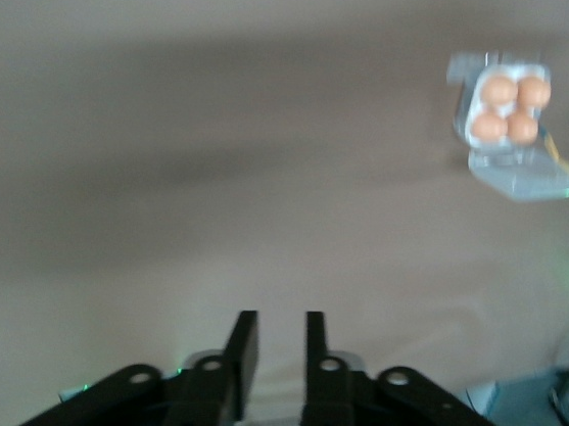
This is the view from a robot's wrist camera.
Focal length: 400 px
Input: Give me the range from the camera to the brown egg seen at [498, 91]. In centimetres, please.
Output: 47.0 cm
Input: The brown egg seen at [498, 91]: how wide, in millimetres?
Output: 44 mm
